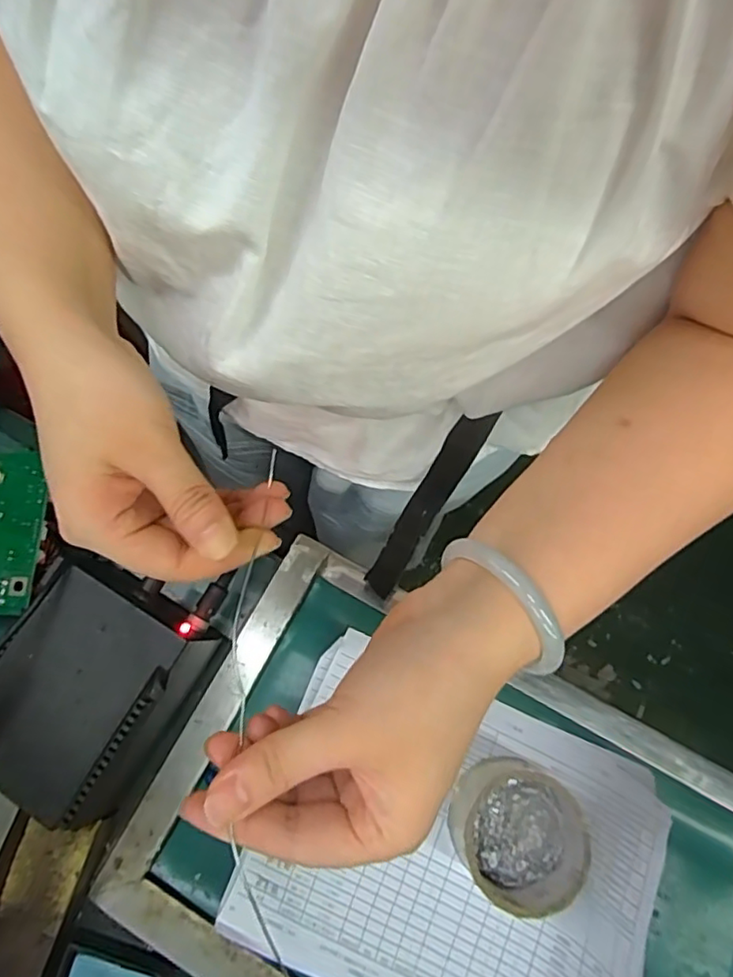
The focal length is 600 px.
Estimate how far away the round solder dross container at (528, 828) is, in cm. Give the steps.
Opposite edges: (518, 758), (519, 918)
Physical size ~ 11.1 cm
Size in the image = sqrt((519 - 518)**2 + (918 - 758)**2) = 160 px
Depth = focal length * physical size / size in the image = 600 * 11.1 / 160 = 41.6 cm
